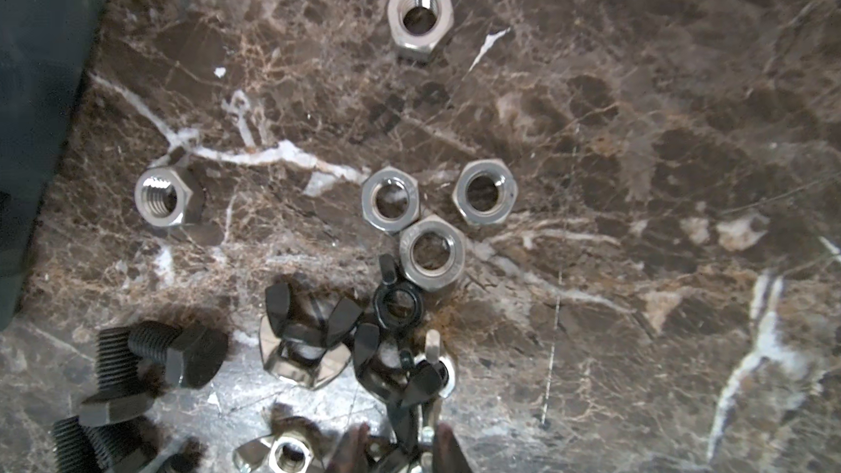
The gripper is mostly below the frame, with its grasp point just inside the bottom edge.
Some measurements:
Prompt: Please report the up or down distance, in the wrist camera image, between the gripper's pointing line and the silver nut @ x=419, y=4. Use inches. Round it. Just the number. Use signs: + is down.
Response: -4

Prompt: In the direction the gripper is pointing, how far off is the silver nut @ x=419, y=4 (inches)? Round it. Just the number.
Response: 3

